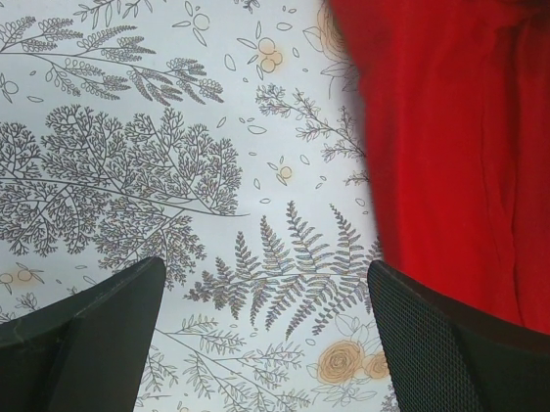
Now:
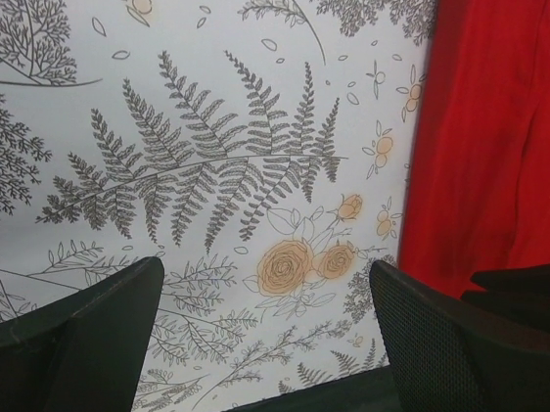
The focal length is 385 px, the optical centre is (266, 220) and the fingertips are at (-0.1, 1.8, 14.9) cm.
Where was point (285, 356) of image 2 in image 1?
out of view
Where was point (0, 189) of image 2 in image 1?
[170, 273]
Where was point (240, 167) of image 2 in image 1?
[323, 281]
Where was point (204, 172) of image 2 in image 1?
[297, 281]
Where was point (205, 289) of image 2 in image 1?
[277, 367]
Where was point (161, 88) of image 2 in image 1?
[284, 223]
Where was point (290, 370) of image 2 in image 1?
out of view
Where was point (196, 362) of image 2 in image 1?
out of view
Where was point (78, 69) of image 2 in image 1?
[238, 207]
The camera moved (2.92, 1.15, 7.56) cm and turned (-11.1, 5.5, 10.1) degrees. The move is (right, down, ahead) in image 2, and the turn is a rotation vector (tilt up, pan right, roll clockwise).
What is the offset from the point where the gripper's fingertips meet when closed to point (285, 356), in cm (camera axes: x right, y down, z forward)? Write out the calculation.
Same point in image 1: out of view, so can't triangulate
Depth by eye ≈ 27.7 cm
Right of the camera = (x − centre x) × depth / focal length = (285 − 266) × 27.7 / 385 = 1.4 cm
Down from the camera = (y − centre y) × depth / focal length = (356 − 220) × 27.7 / 385 = 9.8 cm
From the fingertips = (right, down, depth) − fingertips = (1.4, 9.8, 27.7) − (-0.1, 1.8, 14.9) = (1.5, 8.0, 12.8) cm
Between the fingers? no
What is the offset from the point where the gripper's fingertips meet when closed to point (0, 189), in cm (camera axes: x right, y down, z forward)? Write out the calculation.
Same point in image 1: (170, 273)
Lens distortion: small
With the camera's turn undone = (170, 273) rotated by (11.1, -5.5, -10.1) degrees = (136, 218)
Disparity in x = 136 − 0 = 136 px
Pixels from centre = 136 − 266 = -130 px
Depth = (focal length × move right − pixels from centre × move ahead) / disparity = (385 × 2.92 − (-130) × 7.56) / 136 = (1124.2 − (-982.8)) / 136 = 2107 / 136 = 15.5 cm
Right of the camera ≈ -10.9 cm
Down from the camera ≈ -1.3 cm
From the fingertips = (right, down, depth) − fingertips = (-10.9, -1.3, 15.5) − (-0.1, 1.8, 14.9) = (-10.8, -3.1, 0.6) cm
Between the fingers? no
